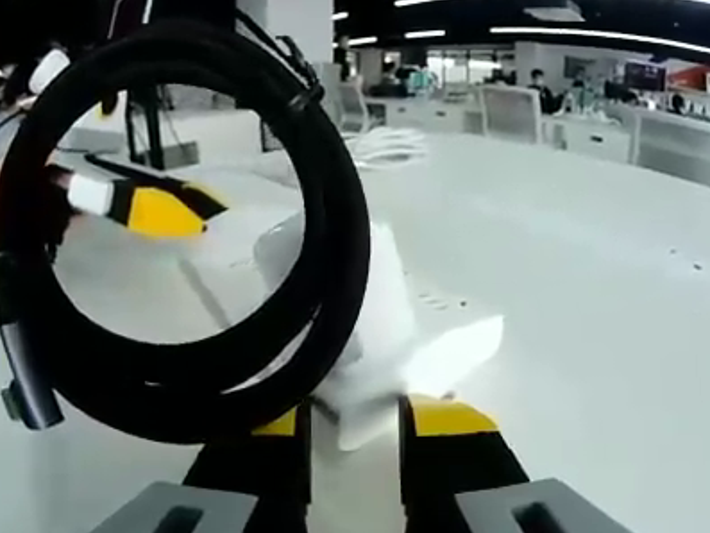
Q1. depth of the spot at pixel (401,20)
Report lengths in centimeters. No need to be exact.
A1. ~474 centimeters

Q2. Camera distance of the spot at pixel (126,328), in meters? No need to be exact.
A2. ~0.19 meters

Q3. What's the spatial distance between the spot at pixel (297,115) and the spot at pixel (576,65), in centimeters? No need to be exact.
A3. ~552 centimeters

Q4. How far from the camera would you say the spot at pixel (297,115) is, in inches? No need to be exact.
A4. ~3 inches

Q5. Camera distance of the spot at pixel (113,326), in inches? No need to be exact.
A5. ~7 inches

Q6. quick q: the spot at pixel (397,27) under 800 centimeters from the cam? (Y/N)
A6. Y

